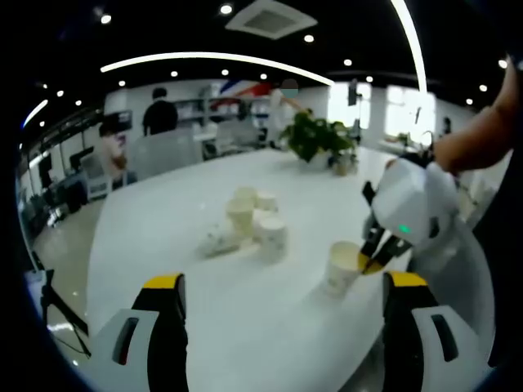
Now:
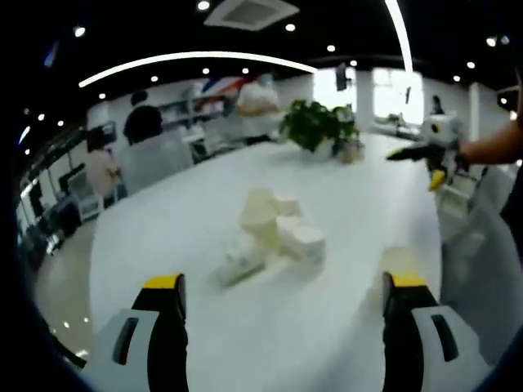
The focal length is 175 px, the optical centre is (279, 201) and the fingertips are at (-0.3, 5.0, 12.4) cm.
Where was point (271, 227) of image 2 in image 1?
[248, 217]
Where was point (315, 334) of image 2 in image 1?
[265, 307]
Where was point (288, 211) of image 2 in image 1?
[265, 206]
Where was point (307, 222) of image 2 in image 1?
[278, 216]
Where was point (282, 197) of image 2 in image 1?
[264, 195]
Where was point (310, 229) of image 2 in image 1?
[276, 221]
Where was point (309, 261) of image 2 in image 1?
[271, 246]
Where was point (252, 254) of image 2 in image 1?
[229, 236]
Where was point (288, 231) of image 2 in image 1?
[257, 220]
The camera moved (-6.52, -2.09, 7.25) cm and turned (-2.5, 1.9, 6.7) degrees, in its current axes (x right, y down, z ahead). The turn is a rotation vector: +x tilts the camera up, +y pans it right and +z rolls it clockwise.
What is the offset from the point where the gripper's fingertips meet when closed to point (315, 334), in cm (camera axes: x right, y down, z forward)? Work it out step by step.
In image 1: (265, 307)
Lens distortion: too large to triangulate
Depth ~ 19.1 cm
Right of the camera ~ 5.0 cm
Down from the camera ~ 19.0 cm
From the fingertips = (right, down, depth) - fingertips = (5.0, 19.0, 19.1) - (-0.3, 5.0, 12.4) = (5.3, 14.0, 6.7) cm
Between the fingers? no
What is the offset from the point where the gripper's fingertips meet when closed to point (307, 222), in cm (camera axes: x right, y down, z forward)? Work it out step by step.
In image 1: (278, 216)
Lens distortion: small
Corrected for the turn = (278, 216) rotated by (2.5, -1.9, -6.7) degrees = (274, 209)
Shift in x = 274 - 307 = -33 px
Pixels from centre = 274 - 279 = -5 px
Depth = (focal length * move right - pixels from centre * move ahead) / shift = (175 * (-6.52) - (-5) * 7.25) / (-33) = (-1141 - (-36.25)) / (-33) = -1104.75 / (-33) = 33.5 cm
Right of the camera = (x - centre x) * depth / focal length = (307 - 279) * 33.5 / 175 = 5.4 cm
Down from the camera = (y - centre y) * depth / focal length = (222 - 201) * 33.5 / 175 = 4.0 cm
From the fingertips = (right, down, depth) - fingertips = (5.4, 4.0, 33.5) - (-0.3, 5.0, 12.4) = (5.7, -1.0, 21.1) cm
Between the fingers? no
